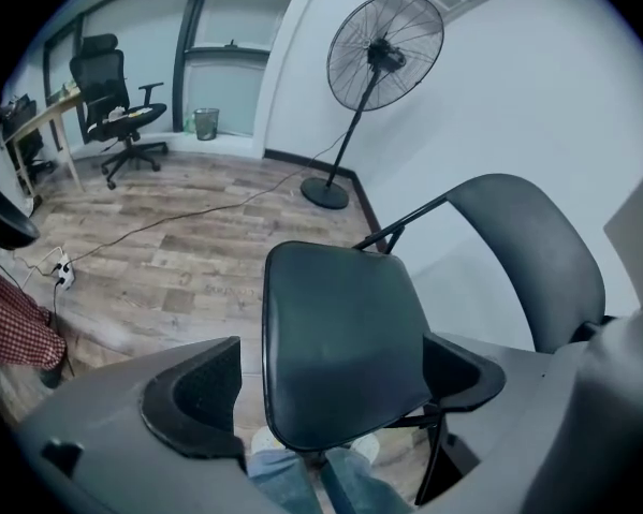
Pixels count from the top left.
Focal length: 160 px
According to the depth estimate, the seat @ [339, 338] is 10.5 inches from the camera.
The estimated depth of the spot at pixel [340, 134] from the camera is 50.0 inches.
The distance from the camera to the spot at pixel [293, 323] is 10.2 inches.
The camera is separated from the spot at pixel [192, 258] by 26.5 inches.
